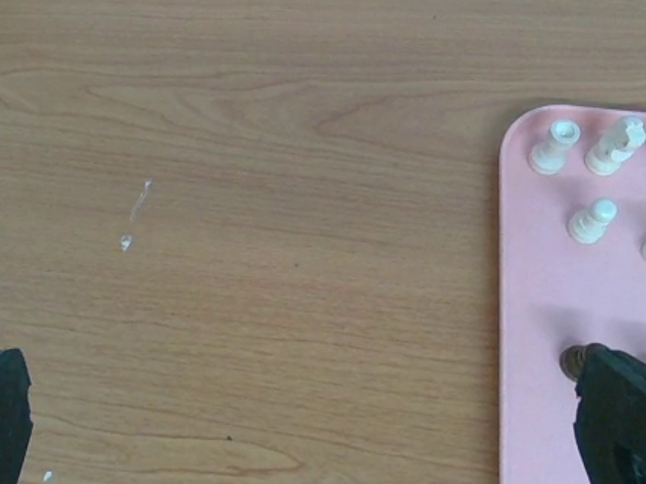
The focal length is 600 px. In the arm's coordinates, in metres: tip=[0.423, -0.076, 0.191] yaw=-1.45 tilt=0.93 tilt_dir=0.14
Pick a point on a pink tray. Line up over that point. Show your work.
Pink tray: pixel (569, 293)
Spot straight below the gripper: (314, 452)
Offset right in the image ≈ 0.119 m
Offset up in the image ≈ 0.067 m
Image right, in the arm's axes = (cos(yaw), sin(yaw)) = (cos(-1.45), sin(-1.45)) = (0.121, -0.993)
Image up, in the arm's axes = (-sin(yaw), cos(yaw)) = (0.993, 0.121)
Move = offset right · image right + offset up · image up = 0.119 · (0.121, -0.993) + 0.067 · (0.993, 0.121) = (0.081, -0.110) m
Goal = tip + move = (0.423, -0.076) + (0.081, -0.110) = (0.504, -0.186) m
Distance to move = √(0.081² + (-0.110)²) = 0.137 m
Already lined up (within 0.02 m)? 0.137 ≥ 0.02, so no
